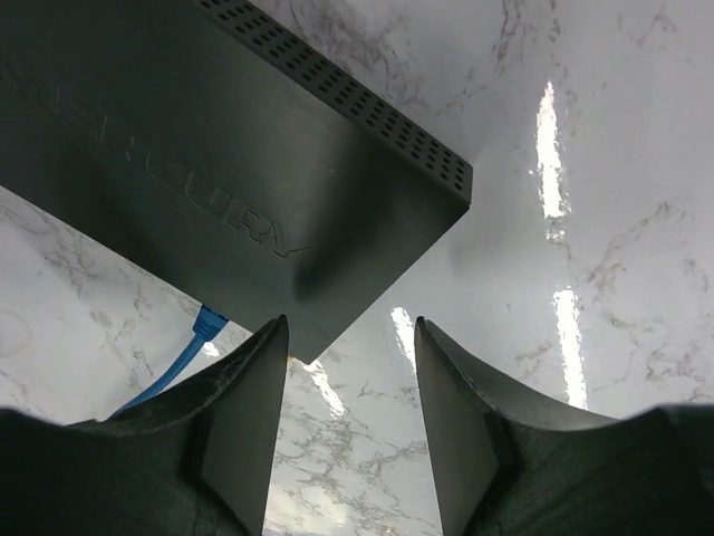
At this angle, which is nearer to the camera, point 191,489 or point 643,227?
point 191,489

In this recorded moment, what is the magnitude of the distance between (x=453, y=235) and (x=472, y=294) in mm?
29

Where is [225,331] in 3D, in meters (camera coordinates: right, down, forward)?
(-0.066, 0.031, 0.222)

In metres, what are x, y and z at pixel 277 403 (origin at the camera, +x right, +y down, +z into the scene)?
(-0.023, 0.039, 0.127)

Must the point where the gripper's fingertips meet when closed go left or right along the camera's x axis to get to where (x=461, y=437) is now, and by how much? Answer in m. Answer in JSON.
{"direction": "right", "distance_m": 0.023}

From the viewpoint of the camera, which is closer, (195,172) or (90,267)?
(195,172)

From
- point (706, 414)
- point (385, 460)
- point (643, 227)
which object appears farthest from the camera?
point (385, 460)

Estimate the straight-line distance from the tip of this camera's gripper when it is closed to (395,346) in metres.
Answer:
0.06

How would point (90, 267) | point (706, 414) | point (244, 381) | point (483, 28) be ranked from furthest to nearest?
point (90, 267) → point (483, 28) → point (244, 381) → point (706, 414)

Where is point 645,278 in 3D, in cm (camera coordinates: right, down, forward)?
(10.0, 0.3, 14.9)

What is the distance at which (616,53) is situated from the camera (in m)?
0.11

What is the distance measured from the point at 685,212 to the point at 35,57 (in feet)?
0.65

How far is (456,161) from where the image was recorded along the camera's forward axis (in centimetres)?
13.2

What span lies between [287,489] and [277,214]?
0.875ft

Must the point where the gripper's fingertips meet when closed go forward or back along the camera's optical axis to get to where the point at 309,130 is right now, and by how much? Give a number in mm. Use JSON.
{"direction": "back", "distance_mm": 32}

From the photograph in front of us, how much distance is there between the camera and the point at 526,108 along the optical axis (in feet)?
0.41

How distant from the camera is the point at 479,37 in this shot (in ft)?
0.38

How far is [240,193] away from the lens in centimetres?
13.5

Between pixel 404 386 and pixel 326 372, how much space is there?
4.0 cm

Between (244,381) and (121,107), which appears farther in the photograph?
(121,107)

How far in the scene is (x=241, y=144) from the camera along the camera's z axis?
12.4 centimetres

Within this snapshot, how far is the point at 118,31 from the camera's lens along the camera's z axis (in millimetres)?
112

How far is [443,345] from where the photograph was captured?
0.381 ft

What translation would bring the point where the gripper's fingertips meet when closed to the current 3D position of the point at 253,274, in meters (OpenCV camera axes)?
(-0.034, -0.019, 0.006)

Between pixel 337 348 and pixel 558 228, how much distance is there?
113mm

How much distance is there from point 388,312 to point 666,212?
0.343 feet

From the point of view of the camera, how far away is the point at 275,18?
0.410 feet
